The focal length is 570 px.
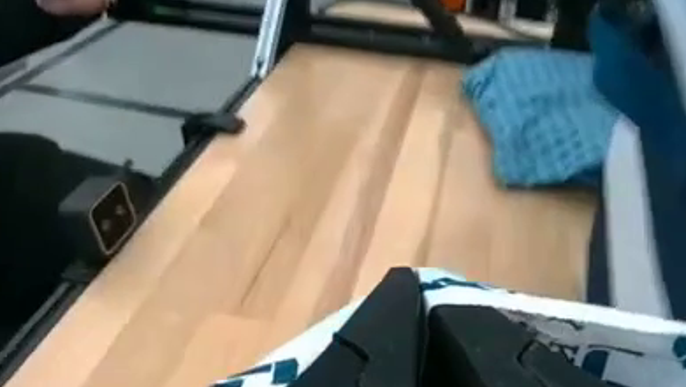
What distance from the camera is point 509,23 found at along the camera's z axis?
2.596 feet

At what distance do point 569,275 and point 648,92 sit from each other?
23.8cm

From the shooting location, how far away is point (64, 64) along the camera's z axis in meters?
2.489

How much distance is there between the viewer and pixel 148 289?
0.407 meters

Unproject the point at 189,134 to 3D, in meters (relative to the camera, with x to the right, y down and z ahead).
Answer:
(-0.156, -0.060, 0.581)

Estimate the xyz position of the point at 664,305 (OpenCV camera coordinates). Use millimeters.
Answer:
(112, 39, 196)

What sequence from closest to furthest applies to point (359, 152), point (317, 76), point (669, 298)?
point (669, 298) → point (359, 152) → point (317, 76)

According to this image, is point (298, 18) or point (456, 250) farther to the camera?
point (298, 18)

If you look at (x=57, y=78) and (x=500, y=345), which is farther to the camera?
(x=57, y=78)

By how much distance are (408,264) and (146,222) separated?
0.699ft

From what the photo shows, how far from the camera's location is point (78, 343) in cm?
36.9

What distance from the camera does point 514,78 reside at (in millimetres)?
595

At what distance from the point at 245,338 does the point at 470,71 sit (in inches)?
16.14

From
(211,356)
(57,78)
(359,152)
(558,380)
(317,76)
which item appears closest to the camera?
(558,380)

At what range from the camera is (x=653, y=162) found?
0.220m

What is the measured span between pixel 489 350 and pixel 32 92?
2.569 metres

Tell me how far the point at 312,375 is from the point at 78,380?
33.7cm

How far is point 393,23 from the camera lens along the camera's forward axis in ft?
2.524

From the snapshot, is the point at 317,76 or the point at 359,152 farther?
the point at 317,76

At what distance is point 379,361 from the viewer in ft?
0.222

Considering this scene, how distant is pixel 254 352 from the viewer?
36.7cm

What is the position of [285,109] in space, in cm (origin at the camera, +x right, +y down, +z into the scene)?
(-6.1, -9.0, 61.6)

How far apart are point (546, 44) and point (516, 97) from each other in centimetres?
19.1
